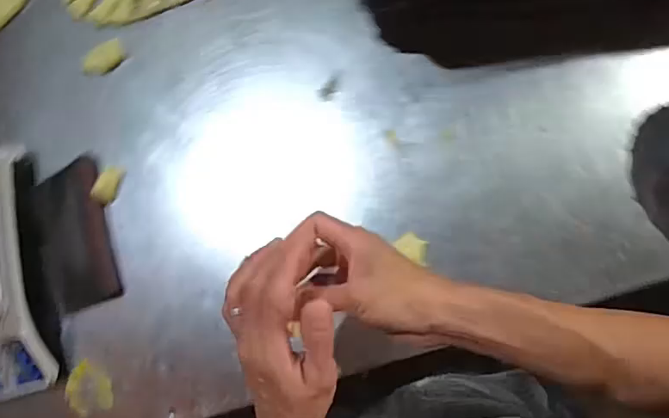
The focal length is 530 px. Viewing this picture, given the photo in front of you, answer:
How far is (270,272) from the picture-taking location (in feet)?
1.198

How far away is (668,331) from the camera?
1.060 ft

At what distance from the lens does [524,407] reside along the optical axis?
1.524 feet

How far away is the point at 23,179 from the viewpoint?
0.719 metres

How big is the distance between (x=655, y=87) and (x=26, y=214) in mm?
917

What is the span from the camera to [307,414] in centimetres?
36.2

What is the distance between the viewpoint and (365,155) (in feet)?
2.152

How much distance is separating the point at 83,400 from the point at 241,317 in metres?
0.423

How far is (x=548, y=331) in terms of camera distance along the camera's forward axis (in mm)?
347

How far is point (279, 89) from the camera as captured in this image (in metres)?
0.683

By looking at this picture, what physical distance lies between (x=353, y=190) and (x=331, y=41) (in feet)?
0.690

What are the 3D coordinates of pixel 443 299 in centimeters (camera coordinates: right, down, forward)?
(7.8, 6.5, 37.0)

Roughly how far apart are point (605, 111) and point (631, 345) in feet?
1.354

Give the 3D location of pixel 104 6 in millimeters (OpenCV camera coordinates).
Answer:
(-358, -327, 724)

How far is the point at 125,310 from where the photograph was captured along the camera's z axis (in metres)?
0.665

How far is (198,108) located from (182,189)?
11.2cm

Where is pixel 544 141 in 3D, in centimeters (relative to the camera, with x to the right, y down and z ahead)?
(26.0, -9.4, 63.6)
